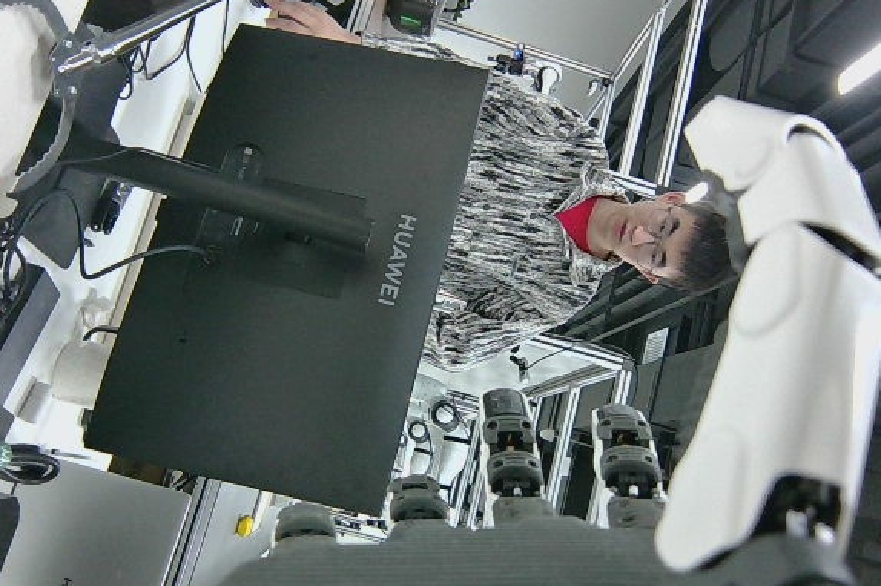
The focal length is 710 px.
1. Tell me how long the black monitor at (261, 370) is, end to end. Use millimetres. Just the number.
511
